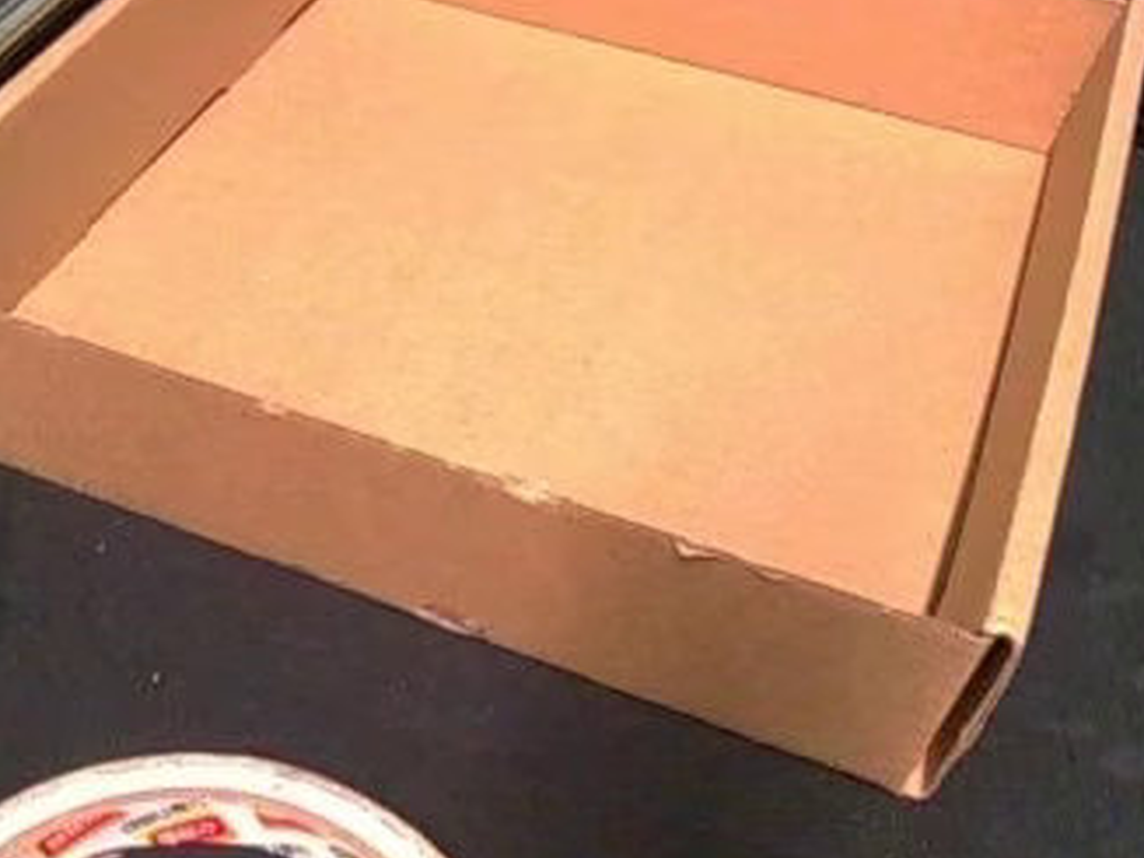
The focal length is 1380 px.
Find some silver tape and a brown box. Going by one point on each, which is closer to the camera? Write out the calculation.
Silver tape: at (89, 817), depth ≈ 20.3 cm
Brown box: at (578, 264), depth ≈ 29.4 cm
Comparison: 20.3 < 29.4
Closer: silver tape
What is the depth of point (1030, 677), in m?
0.23
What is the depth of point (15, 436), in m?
0.24
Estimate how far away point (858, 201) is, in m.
0.31
